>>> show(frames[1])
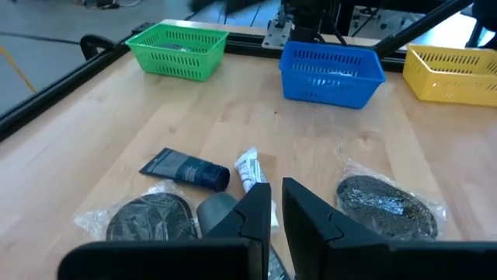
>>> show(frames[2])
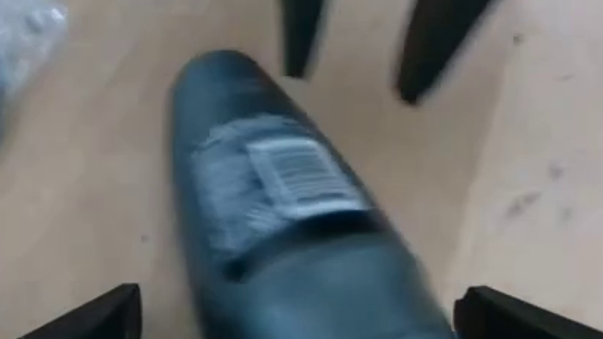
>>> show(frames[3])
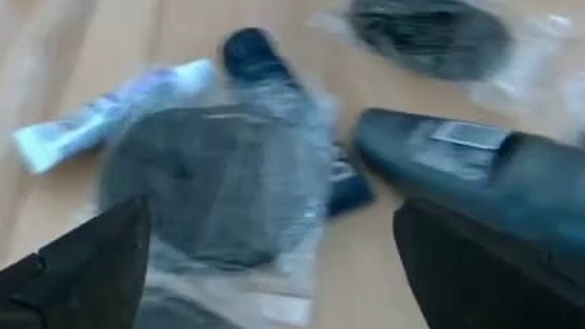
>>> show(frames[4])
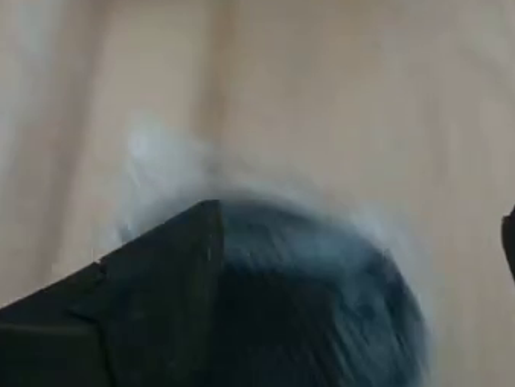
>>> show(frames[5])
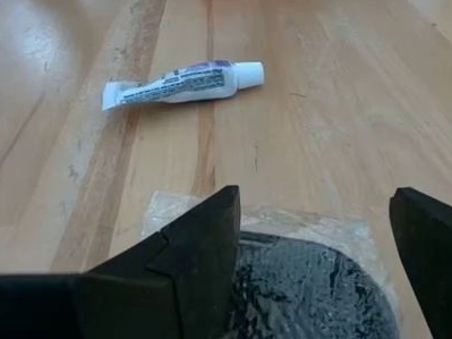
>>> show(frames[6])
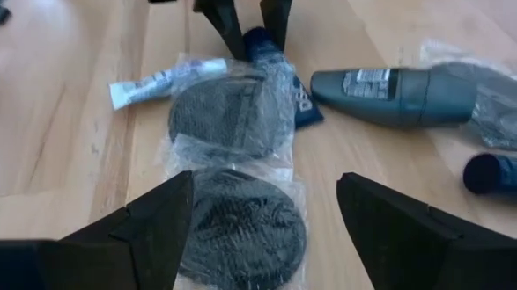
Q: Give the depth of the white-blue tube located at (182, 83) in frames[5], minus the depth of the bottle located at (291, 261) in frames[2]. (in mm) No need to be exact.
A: 142 mm
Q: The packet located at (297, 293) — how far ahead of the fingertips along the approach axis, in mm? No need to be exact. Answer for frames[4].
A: 23 mm
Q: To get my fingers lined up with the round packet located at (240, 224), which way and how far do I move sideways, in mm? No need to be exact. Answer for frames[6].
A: Left by 9 mm
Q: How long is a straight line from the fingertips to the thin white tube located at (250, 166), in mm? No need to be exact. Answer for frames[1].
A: 156 mm
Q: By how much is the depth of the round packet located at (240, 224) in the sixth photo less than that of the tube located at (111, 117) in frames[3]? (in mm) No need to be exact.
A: 42 mm
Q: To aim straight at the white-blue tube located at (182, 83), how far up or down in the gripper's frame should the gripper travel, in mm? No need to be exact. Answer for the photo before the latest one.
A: Up by 8 mm
